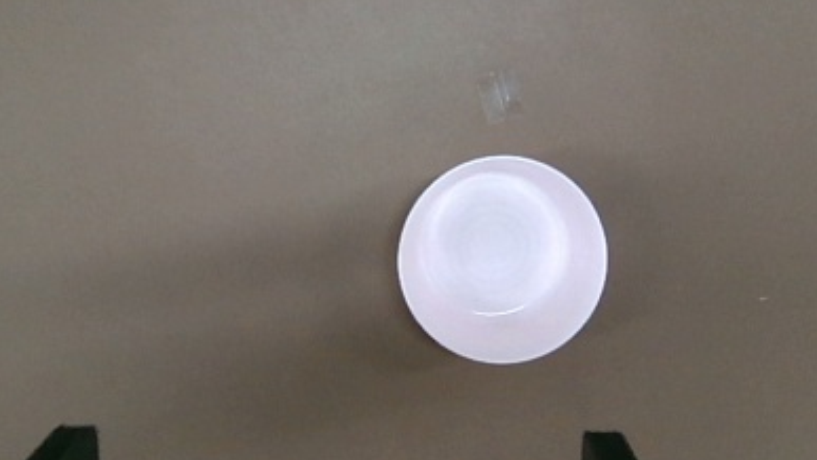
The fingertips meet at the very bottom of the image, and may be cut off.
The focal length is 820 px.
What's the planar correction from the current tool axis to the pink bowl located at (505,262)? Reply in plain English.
The sideways and vertical offset from the gripper's axis to the pink bowl located at (505,262) is 0.08 m to the right and 0.04 m down.
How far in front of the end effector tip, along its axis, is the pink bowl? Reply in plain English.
The axial distance from the jaws to the pink bowl is 0.34 m.
